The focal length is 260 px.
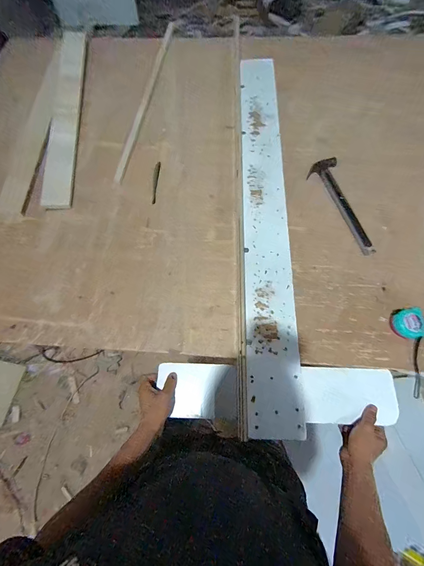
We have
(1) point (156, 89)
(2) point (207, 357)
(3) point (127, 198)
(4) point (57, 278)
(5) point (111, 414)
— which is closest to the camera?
(2) point (207, 357)

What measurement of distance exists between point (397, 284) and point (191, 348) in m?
0.548

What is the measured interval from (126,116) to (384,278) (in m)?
0.942

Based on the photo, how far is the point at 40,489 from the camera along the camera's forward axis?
1221mm

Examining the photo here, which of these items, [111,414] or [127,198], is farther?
[111,414]

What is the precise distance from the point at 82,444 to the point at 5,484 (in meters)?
0.373

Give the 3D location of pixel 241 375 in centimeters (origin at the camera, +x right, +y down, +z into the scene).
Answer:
(6.3, 20.0, 57.2)

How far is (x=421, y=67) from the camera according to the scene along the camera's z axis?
96.9 centimetres

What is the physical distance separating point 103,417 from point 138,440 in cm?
99.7

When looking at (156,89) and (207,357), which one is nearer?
(207,357)

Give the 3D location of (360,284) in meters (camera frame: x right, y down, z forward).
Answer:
(0.381, 0.004, 0.677)

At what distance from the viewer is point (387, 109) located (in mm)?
884

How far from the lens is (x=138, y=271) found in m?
0.717

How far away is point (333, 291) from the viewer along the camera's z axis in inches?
26.53

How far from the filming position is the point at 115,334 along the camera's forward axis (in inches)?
26.15

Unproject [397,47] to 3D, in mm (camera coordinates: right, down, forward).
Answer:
(719, -916, 1026)

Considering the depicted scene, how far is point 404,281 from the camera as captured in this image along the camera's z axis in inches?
26.59

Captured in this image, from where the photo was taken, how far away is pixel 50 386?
53.71 inches

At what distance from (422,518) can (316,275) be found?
3.671 feet

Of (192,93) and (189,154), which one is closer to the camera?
(189,154)

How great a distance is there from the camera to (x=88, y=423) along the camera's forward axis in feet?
4.344

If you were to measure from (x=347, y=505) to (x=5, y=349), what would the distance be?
5.225 feet

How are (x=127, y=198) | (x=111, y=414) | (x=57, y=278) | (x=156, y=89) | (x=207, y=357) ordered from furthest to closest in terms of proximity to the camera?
(x=111, y=414)
(x=156, y=89)
(x=127, y=198)
(x=57, y=278)
(x=207, y=357)
